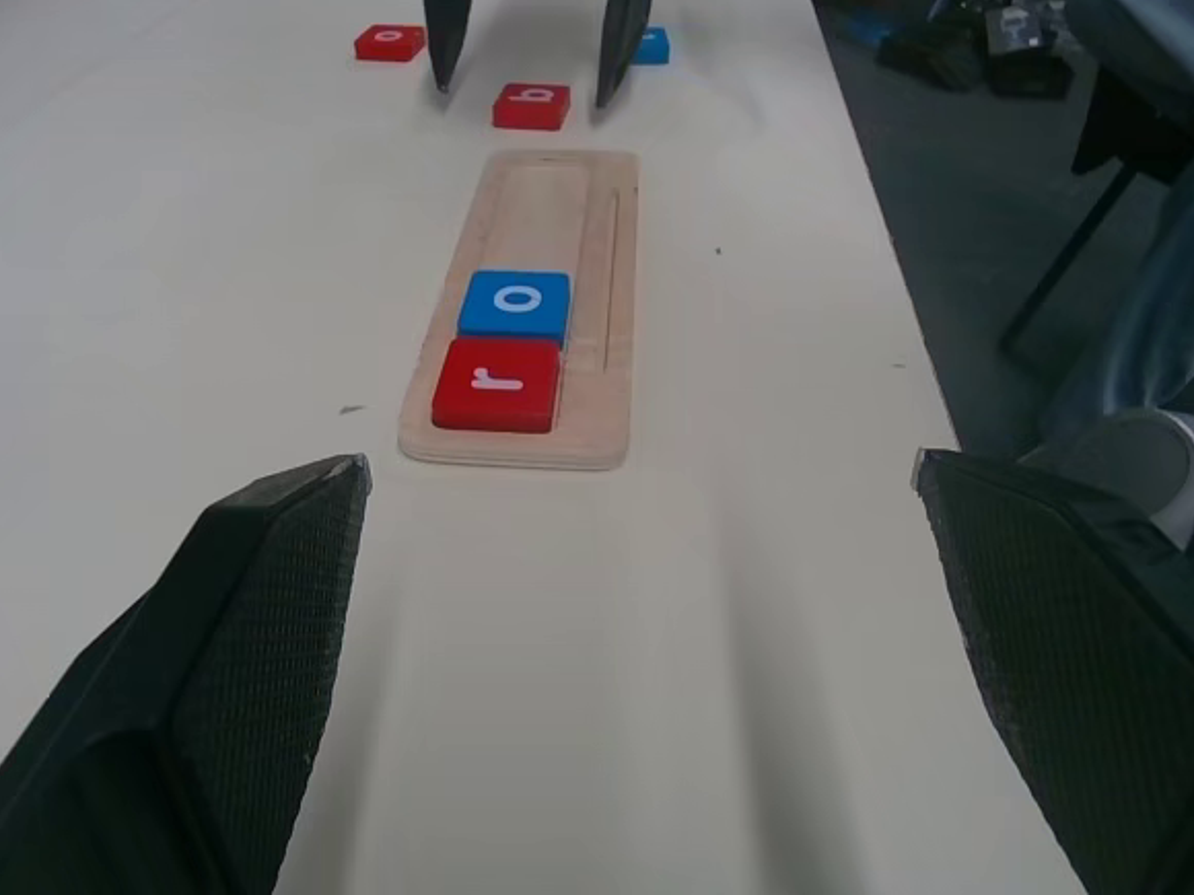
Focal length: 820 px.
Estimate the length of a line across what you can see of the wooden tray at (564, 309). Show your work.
Actual span ≈ 5.5 cm
Edges: (439, 305), (632, 312)
Span in pixels = √((632 − 439)² + (312 − 305)²) = 193 px
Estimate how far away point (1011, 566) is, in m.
0.08
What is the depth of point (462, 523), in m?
0.18
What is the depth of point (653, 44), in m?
0.37
